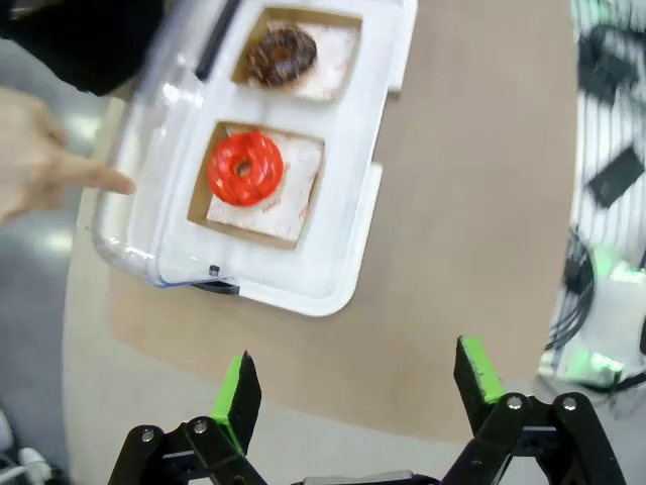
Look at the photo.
- Give an estimate of the distance between point <439, 416> and point <34, 65>. Report lengths in centimetres.
- Best guess: 263.2 centimetres.
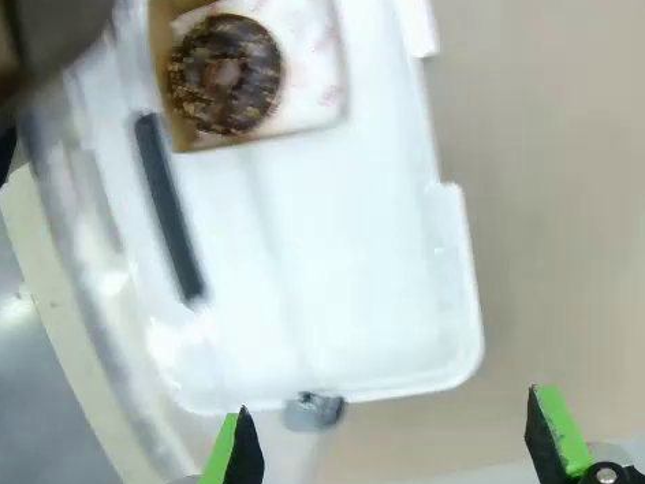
- Give an estimate of the distance between point <310, 320> and point <548, 45>. Report lengths in centimetres.
- Best guess: 30.6 centimetres.
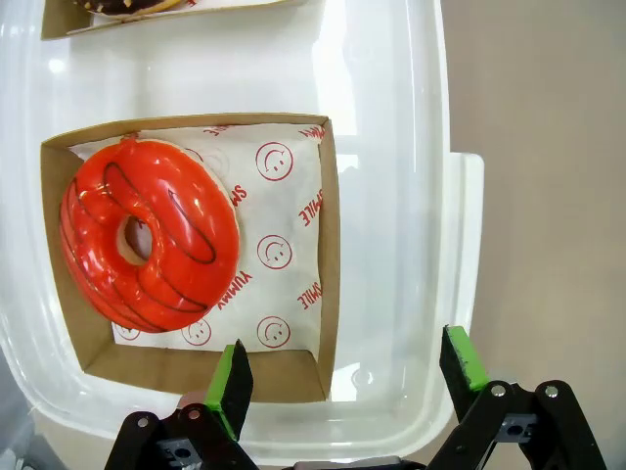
- Give an estimate of the distance between point <557, 27> and point <138, 299>. Report lengths in centimetres.
- Best guess: 26.8 centimetres.
